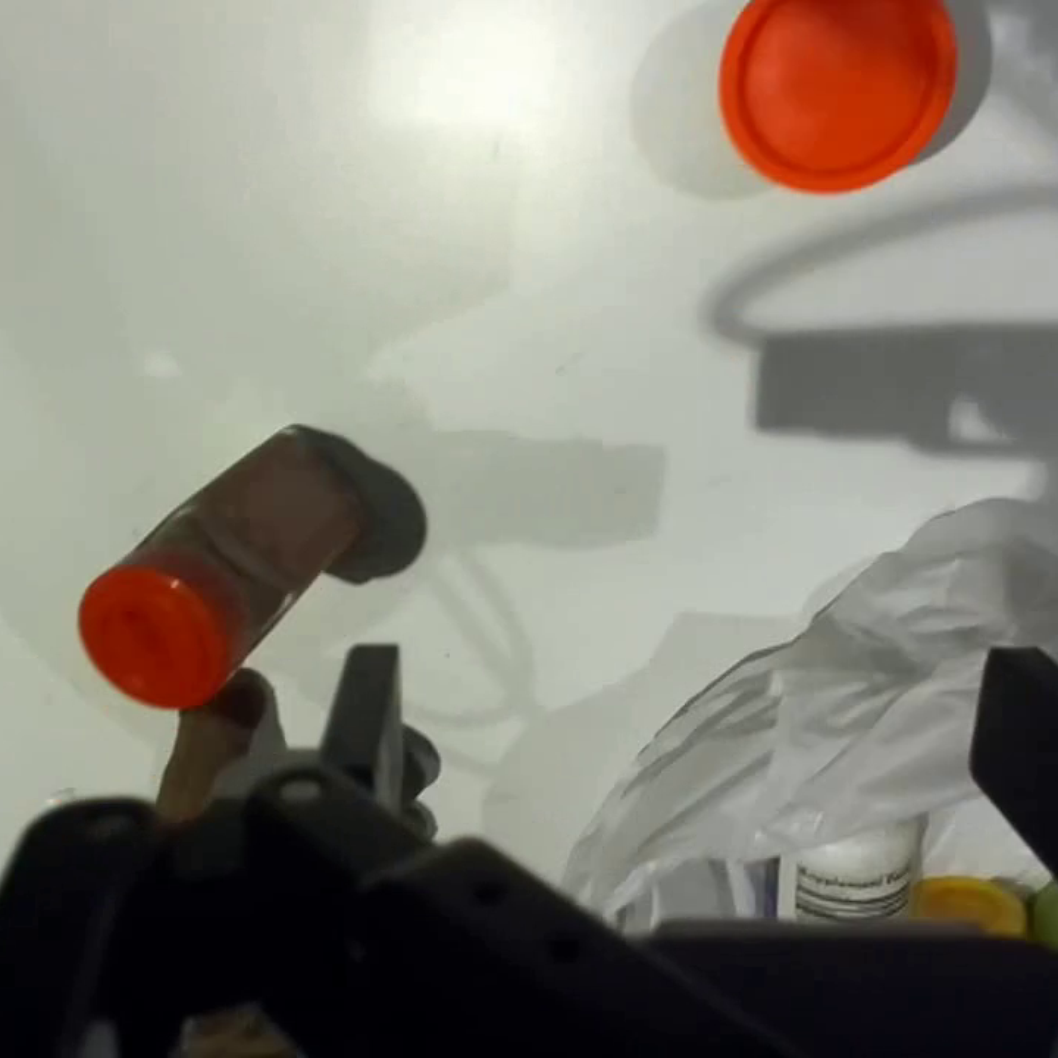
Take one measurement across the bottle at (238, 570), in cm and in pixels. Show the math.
True size ≈ 4.1 cm
Edge pixels: (177, 509), (282, 614)
Size in pixels = √((282 − 177)² + (614 − 509)²) = 148 px
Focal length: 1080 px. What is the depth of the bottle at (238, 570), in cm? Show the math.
Distance from the camera = focal length × true size / size in pixels = 1080 × 4.1 / 148 = 29.9 cm
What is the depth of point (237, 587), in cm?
29.4
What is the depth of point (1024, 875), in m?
0.368
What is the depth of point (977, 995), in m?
0.088
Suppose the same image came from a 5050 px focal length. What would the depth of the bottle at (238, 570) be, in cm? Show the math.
Distance from the camera = focal length × true size / size in pixels = 5050 × 4.1 / 148 = 139.9 cm
